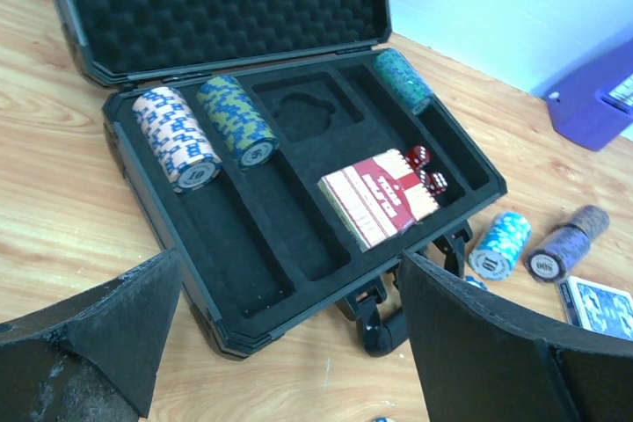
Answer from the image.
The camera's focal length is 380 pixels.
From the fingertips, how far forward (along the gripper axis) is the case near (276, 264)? Approx. 5.6 centimeters.
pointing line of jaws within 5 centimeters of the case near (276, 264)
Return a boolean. False
